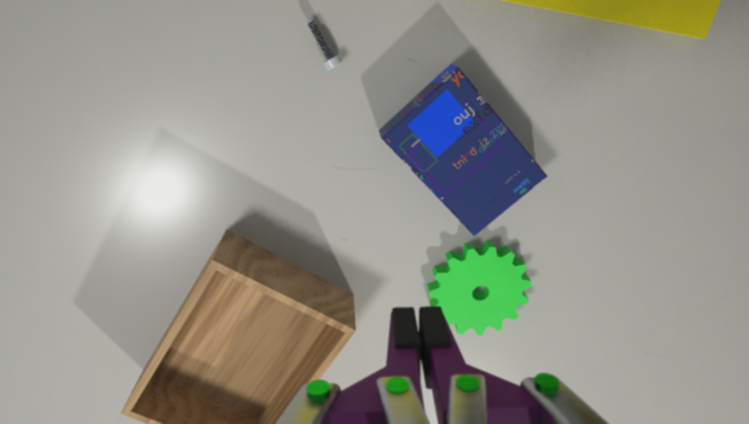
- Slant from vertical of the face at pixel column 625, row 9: 90°
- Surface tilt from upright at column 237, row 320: 90°
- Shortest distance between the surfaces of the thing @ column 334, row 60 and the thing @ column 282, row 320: 8.9 cm
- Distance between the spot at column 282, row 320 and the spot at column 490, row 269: 10.9 cm
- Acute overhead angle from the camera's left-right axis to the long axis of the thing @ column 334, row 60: 61°
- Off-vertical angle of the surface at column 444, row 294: 90°
